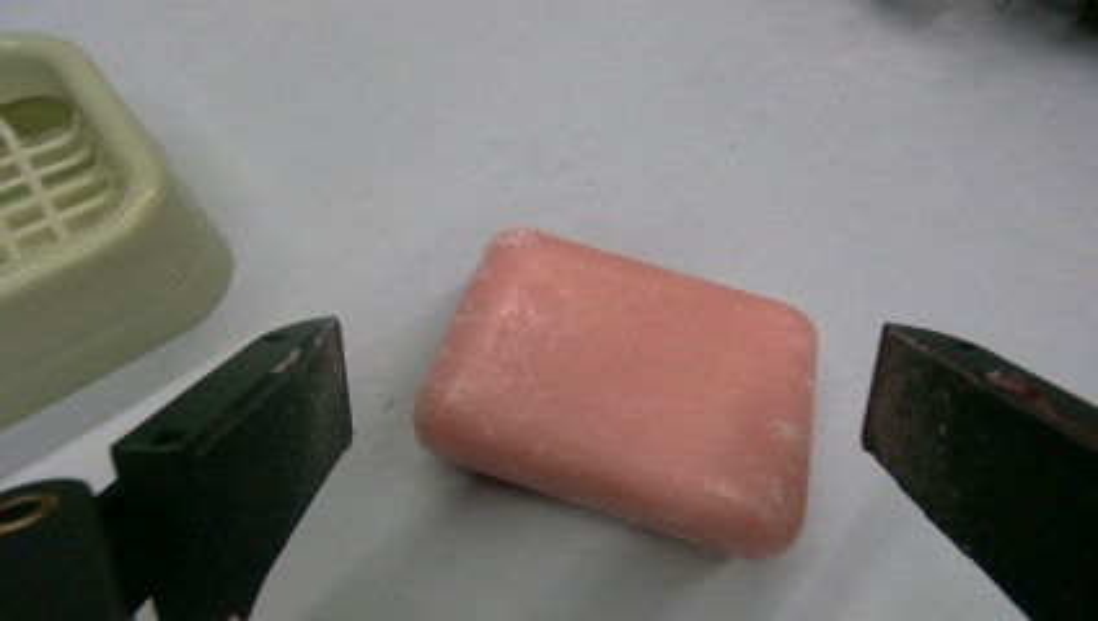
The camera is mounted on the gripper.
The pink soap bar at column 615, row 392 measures 5.2 cm across.
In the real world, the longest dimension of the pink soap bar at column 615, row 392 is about 7.4 cm.
